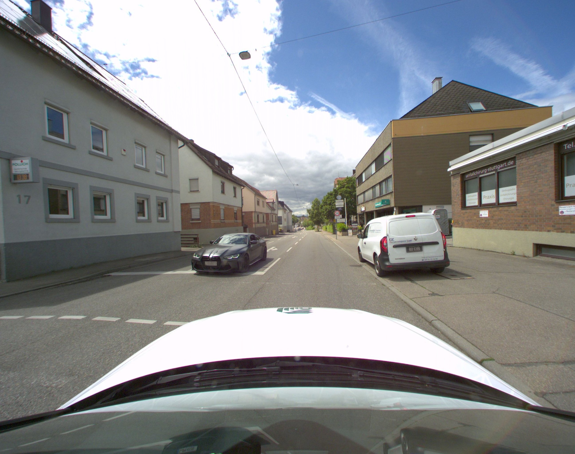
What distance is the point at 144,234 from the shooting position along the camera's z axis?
42.3ft

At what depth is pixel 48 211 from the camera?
822cm

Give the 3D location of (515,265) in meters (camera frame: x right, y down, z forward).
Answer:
(6.72, 1.18, 6.44)

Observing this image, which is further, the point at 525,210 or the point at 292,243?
the point at 292,243

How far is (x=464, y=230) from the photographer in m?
10.9

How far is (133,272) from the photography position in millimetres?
8662

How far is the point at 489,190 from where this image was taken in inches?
372

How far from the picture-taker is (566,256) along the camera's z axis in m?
6.60

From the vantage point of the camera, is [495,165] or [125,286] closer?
[125,286]

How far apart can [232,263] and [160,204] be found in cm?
1184

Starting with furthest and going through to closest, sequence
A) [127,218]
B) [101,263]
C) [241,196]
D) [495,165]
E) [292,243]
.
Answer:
[241,196], [292,243], [127,218], [101,263], [495,165]

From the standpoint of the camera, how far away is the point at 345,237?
27.7 meters

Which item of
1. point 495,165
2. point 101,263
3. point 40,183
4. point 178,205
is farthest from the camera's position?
point 178,205

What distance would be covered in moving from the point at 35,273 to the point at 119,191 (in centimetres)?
500

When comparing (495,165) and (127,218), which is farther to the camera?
(127,218)

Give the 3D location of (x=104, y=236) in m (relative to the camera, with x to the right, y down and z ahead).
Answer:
(-9.07, 0.50, 10.43)

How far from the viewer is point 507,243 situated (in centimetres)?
848

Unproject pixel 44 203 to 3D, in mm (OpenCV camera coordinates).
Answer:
(-9336, -846, 8146)

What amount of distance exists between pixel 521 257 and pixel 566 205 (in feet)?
7.00

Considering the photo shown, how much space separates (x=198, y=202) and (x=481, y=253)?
21.9 metres

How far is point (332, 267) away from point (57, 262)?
35.3 ft

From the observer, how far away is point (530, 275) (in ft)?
17.4

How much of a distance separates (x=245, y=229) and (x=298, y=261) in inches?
939
